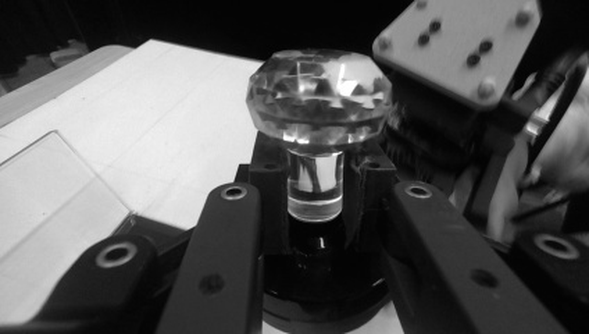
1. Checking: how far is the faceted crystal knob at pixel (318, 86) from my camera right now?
81 mm
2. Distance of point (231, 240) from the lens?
62 mm
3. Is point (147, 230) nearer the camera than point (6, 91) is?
yep
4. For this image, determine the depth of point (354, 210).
92 mm
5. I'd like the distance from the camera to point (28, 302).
209 mm
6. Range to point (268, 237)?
87 mm
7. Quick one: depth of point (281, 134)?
86 mm
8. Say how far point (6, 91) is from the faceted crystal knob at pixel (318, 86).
1902 mm
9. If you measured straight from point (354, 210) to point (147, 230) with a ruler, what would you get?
203 mm
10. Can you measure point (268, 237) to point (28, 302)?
228 mm
